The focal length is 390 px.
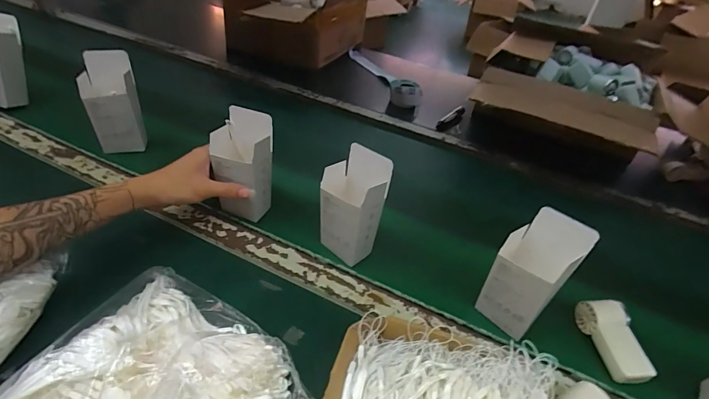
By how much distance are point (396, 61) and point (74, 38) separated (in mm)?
850

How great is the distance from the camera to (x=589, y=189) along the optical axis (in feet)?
2.376

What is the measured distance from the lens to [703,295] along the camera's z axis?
2.407ft

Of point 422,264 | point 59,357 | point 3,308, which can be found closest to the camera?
point 59,357

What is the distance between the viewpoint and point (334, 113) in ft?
2.802

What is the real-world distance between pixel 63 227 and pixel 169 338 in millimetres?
171

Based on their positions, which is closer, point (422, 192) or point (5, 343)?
point (5, 343)

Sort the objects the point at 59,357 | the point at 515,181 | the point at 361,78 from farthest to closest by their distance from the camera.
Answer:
1. the point at 361,78
2. the point at 515,181
3. the point at 59,357

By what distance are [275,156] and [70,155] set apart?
14.10 inches

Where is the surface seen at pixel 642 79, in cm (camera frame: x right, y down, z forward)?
(61.2, -25.5, 82.1)

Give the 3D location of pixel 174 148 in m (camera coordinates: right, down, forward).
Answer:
(-0.305, -0.086, 0.656)

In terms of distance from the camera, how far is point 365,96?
3.536ft

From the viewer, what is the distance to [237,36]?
0.951 meters

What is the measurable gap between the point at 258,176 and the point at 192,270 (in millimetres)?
148

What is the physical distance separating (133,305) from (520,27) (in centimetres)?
99.1

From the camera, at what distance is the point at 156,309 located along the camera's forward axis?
0.383 metres

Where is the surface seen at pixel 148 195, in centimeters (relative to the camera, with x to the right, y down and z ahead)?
(-25.3, -0.5, 47.4)

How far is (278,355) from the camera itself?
0.379 m

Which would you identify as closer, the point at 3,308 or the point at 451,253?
the point at 3,308

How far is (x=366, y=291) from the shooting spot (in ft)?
1.576

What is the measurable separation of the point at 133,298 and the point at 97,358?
0.246 ft

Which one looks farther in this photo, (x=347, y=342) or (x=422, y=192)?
(x=422, y=192)

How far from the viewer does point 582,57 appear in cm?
86.4
